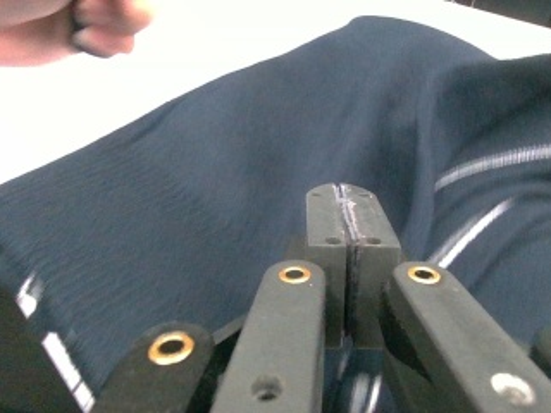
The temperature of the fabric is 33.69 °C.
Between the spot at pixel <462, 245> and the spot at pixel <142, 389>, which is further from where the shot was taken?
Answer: The spot at pixel <462, 245> is the farther one.
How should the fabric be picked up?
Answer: Pinch a raised fold or a loose edge and lift slowly so that it doesn't slip out of the grip.
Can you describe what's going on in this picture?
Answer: A gripper with its jaws together reaches over a piece of dark navy fabric that has pale stitching or trim on it. The fabric lies on a bright white surface. Part of a person's hand shows in the top left corner.
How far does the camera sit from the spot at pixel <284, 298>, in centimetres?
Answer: 6.7 cm.
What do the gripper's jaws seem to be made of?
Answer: They look like dark grey plastic or coated metal, with brass-coloured rings around the holes.
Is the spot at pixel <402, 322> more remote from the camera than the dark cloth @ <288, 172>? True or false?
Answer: false
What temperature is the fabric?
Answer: The fabric is at 33.69 °C.
